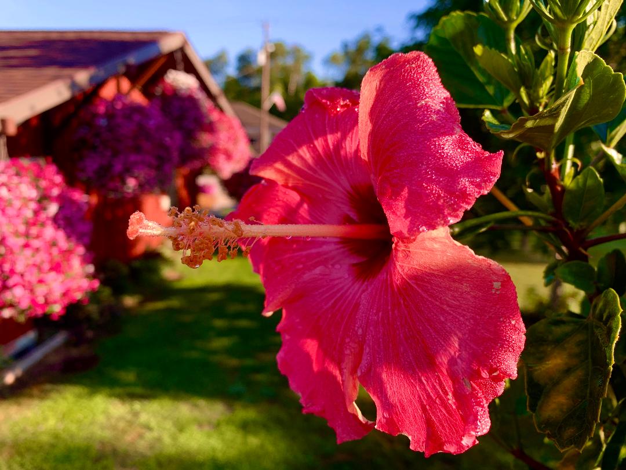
### Is the hibiscus pistil at pixel (237, 233) less than 20 cm out from the lens? Write 1 for yes and 0 for no.
0

### Estimate how far from the lens the hibiscus flower at pixel (376, 259) is.
25.3 cm

### Going by depth from the camera, is the point at (278, 209) the nearer one relative to the point at (501, 282)? Write 1 for yes and 0 for no.
0

### Is the point at (511, 79) less than 40 cm out from the lens? Write 1 for yes and 0 for no.
1

### what's the real distance the hibiscus pistil at pixel (237, 233) to the hibiscus flower at pixel (376, 259)
5.1 cm

### Estimate how far from the lens the point at (410, 272) is.
23.4 cm

### The point at (501, 282) to the point at (278, 209), how far?
8.5 cm

